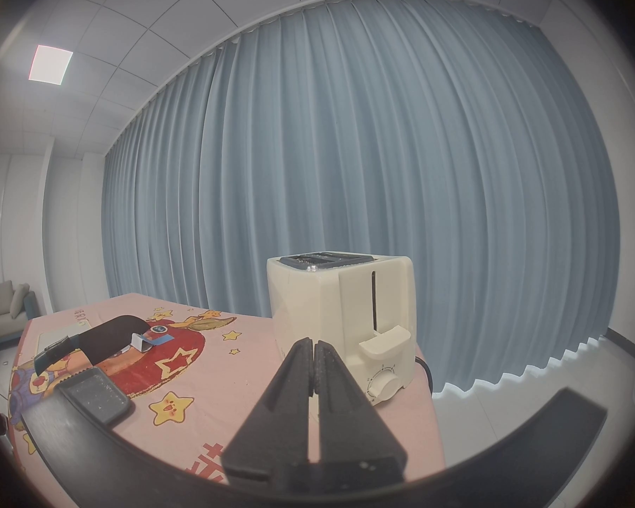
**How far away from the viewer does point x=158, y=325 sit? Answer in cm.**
~36.5 cm.

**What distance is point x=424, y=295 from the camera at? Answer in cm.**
~78.9 cm.

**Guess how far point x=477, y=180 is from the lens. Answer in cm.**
~64.4 cm.

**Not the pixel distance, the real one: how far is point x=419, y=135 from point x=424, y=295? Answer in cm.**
~76.8 cm.

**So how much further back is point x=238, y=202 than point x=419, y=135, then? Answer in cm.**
~32.0 cm.

